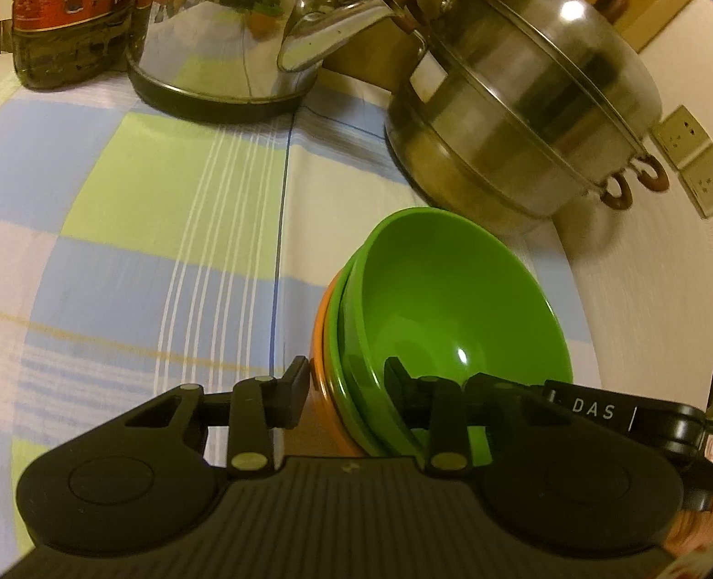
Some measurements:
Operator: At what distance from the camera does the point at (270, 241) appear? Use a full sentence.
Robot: The depth of the point at (270, 241) is 0.268 meters.
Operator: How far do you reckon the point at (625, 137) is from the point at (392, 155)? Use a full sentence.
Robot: A string stretched from the point at (625, 137) to the point at (392, 155) would measure 0.270 meters.
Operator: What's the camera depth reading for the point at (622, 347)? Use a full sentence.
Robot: Measured from the camera, the point at (622, 347) is 0.393 meters away.
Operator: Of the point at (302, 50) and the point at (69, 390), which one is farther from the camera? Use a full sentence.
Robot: Between the point at (69, 390) and the point at (302, 50), the more distant from the lens is the point at (302, 50).
